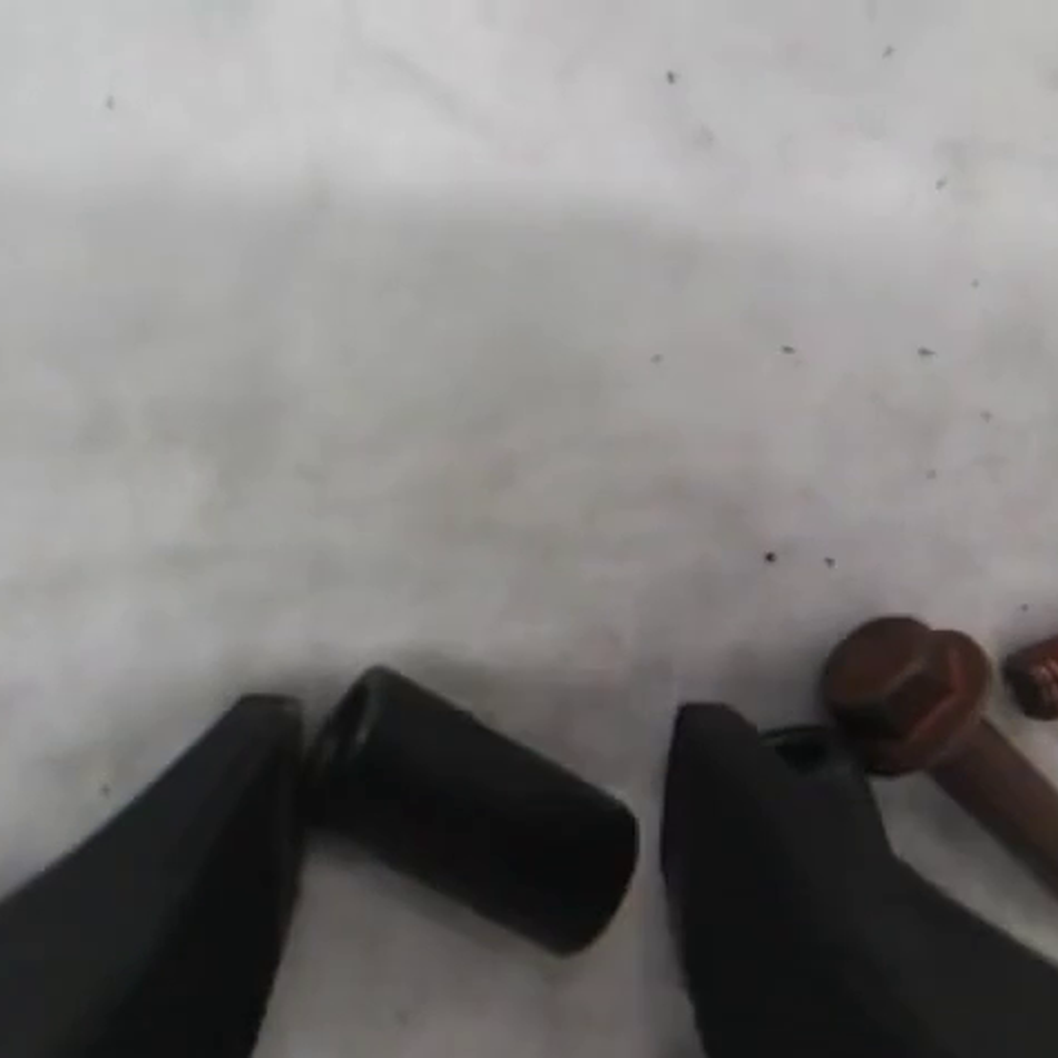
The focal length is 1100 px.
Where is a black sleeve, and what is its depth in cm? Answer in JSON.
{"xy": [473, 811], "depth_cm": 11.0}
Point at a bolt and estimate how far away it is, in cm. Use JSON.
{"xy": [909, 693], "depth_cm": 12.2}
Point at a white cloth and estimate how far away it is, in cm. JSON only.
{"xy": [426, 335], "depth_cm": 12.2}
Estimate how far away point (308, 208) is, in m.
0.119
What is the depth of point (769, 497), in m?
0.133
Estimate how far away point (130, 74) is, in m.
0.115
